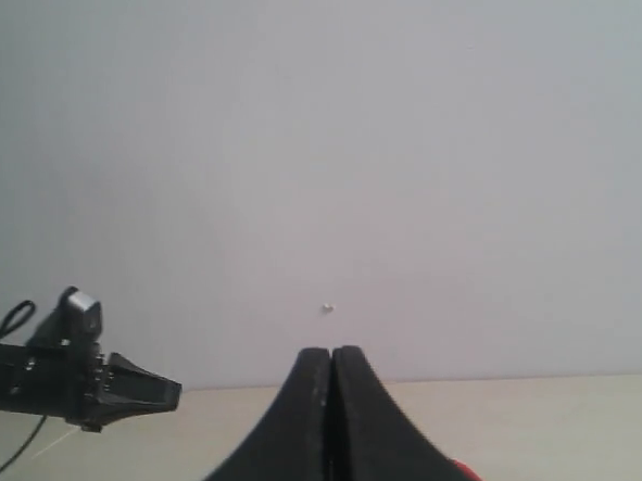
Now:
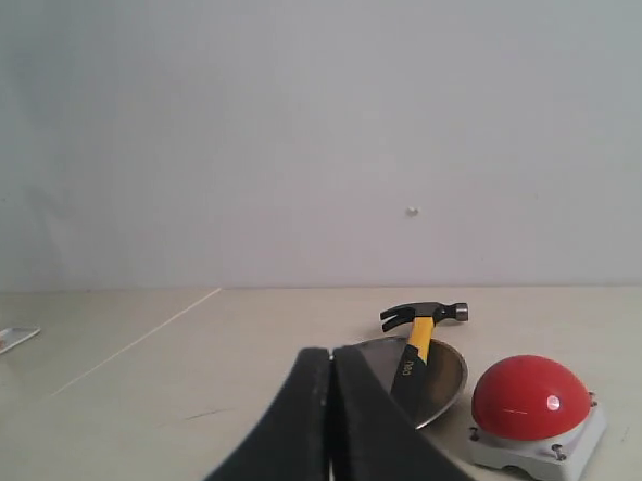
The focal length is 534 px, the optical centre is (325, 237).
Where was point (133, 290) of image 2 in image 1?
hidden
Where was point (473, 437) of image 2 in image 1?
out of view
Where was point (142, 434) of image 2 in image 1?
out of view
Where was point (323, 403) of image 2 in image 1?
on the gripper
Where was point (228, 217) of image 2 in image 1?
[142, 317]
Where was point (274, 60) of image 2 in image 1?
[192, 165]
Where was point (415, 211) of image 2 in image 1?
[330, 308]
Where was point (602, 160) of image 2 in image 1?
[493, 262]
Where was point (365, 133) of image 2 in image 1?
[280, 234]
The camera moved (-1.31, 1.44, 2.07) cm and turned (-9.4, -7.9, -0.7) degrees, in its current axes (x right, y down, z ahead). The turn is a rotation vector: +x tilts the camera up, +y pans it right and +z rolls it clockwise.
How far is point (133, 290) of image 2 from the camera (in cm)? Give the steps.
In image 1: hidden, so can't triangulate
Estimated depth ≈ 137.3 cm
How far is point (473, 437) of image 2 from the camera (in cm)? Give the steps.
In image 1: out of view, so can't triangulate
Estimated depth ≈ 45.5 cm
